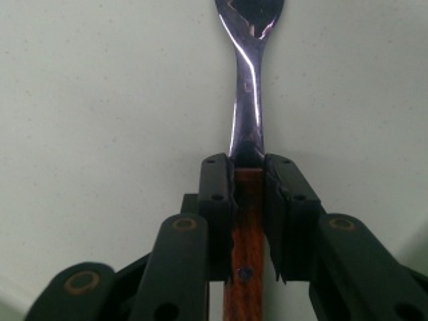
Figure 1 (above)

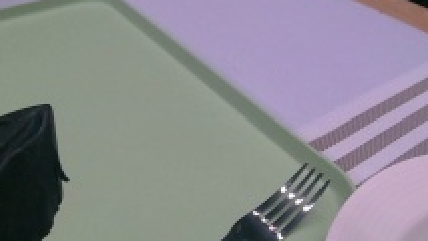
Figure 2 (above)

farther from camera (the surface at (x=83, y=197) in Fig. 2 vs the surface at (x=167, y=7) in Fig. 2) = The surface at (x=167, y=7) in Fig. 2.
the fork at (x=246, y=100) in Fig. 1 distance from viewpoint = 0.095 meters.
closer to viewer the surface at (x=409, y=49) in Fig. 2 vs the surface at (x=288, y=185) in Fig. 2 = The surface at (x=288, y=185) in Fig. 2.
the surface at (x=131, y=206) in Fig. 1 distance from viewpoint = 0.126 meters.
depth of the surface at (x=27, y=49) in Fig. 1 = 0.116 meters.
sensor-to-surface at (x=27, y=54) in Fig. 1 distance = 0.117 meters.
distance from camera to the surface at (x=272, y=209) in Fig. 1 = 0.082 meters.
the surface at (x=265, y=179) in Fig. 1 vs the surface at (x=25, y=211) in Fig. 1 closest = The surface at (x=265, y=179) in Fig. 1.
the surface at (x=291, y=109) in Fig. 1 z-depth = 0.107 meters.
